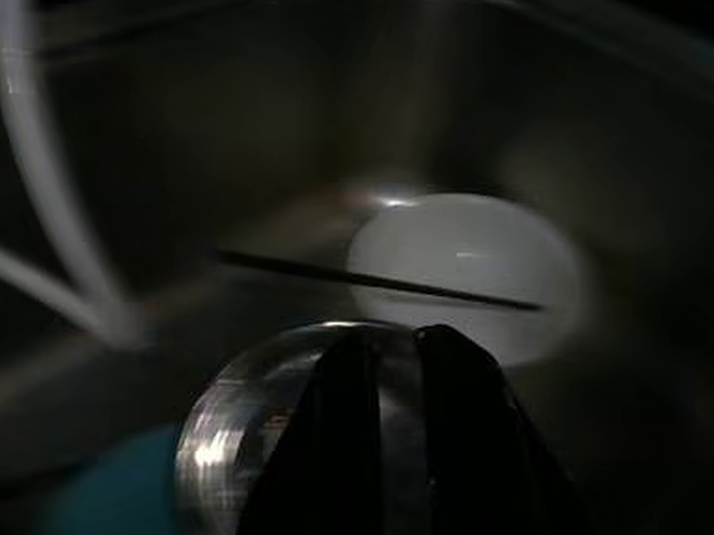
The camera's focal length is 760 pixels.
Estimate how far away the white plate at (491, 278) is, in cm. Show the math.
True size ≈ 16.7 cm
Edge pixels: (359, 230), (590, 314)
Apparent size = sqrt((590 - 359)^2 + (314 - 230)^2) = 246 px
Depth = focal length * true size / apparent size = 760 * 16.7 / 246 = 51.6 cm
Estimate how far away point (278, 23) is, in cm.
46.3
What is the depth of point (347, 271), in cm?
51.5
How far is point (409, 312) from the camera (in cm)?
49.6
